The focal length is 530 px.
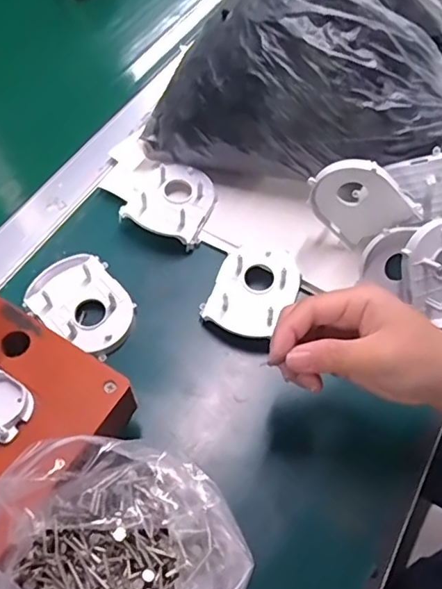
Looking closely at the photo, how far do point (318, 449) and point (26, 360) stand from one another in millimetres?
207

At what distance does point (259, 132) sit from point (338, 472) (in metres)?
0.269

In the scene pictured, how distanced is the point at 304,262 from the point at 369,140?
108 mm

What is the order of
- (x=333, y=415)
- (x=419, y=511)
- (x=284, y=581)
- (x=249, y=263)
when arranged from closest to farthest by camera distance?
(x=284, y=581), (x=333, y=415), (x=249, y=263), (x=419, y=511)

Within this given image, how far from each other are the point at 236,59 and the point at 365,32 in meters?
0.101

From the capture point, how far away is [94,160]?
49.6 centimetres

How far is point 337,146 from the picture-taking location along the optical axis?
1.380 feet

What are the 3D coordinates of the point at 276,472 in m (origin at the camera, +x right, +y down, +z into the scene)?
(0.039, 0.125, 0.373)

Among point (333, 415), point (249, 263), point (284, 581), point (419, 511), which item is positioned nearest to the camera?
point (284, 581)

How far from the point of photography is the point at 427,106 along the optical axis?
1.356 ft

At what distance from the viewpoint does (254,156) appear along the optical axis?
0.453 metres

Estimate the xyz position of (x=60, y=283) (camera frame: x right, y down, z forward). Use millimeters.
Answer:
(-127, -9, 424)

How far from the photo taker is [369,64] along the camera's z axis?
40.2cm

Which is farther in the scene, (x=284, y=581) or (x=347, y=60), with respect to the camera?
(x=347, y=60)

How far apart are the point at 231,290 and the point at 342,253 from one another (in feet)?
0.341

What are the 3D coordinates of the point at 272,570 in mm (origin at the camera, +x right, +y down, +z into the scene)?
(34, 179, 346)

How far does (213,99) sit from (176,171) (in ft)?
0.245

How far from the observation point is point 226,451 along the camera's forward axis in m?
0.380

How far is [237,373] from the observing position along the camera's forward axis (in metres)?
0.403

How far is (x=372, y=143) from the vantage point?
41.3cm

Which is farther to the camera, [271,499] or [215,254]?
[215,254]

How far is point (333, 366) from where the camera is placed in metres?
0.299

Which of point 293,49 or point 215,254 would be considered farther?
point 215,254
